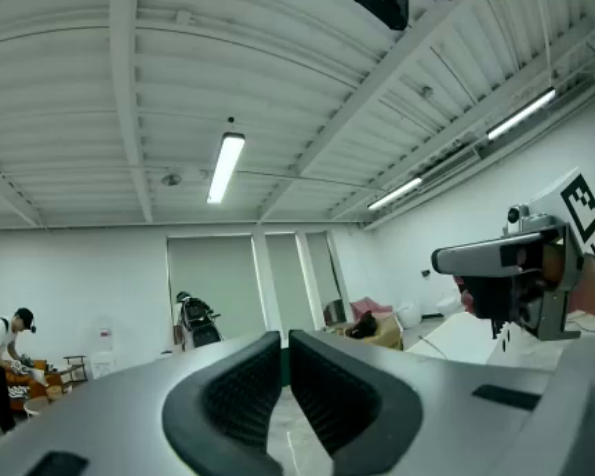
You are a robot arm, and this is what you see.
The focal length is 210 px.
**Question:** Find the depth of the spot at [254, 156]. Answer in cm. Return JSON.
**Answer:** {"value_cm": 234.4}

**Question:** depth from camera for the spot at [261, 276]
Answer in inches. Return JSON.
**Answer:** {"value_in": 146.2}

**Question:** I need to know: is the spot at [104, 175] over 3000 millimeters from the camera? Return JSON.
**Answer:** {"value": false}

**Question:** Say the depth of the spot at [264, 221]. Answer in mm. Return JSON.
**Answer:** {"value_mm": 3909}

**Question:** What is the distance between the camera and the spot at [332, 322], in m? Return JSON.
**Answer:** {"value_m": 4.198}

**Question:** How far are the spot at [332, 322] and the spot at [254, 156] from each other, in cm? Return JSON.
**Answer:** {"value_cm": 353.4}

